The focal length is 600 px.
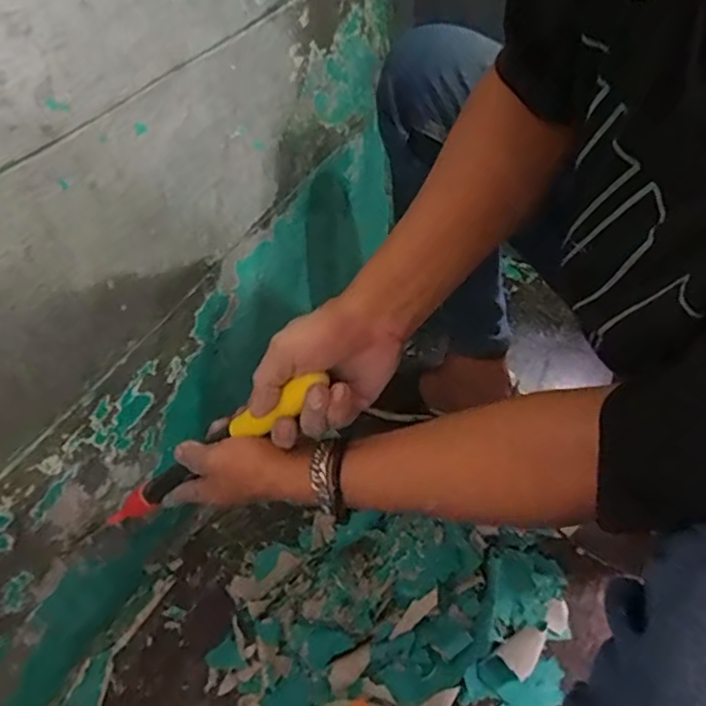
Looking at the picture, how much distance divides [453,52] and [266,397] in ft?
1.250

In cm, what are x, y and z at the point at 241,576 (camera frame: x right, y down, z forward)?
(-13.3, 26.7, 71.3)

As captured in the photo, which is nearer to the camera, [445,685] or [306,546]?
[445,685]

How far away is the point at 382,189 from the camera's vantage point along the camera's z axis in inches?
38.18

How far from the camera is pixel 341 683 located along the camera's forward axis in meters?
0.596

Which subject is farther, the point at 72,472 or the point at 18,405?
the point at 72,472

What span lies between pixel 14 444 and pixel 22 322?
0.104 meters

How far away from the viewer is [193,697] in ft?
2.051

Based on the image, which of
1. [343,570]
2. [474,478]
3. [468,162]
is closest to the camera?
[474,478]

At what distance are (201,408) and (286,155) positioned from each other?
1.030 feet

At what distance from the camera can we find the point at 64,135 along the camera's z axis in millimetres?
441

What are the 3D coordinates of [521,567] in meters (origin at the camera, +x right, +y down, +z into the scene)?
(0.193, 0.244, 0.681)

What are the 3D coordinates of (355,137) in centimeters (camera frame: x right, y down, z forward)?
(0.3, -29.9, 83.0)

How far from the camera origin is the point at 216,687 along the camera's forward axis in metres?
0.630

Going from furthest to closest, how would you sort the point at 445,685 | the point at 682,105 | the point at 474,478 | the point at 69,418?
the point at 445,685
the point at 69,418
the point at 474,478
the point at 682,105

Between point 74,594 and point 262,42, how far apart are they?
0.593 metres

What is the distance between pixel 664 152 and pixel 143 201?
413 millimetres

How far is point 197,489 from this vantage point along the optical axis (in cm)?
49.5

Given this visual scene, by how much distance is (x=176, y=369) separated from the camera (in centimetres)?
64.0

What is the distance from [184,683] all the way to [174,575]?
12.2cm

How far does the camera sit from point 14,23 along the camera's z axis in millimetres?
383

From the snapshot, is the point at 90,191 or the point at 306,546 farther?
the point at 306,546

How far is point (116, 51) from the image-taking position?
457 millimetres
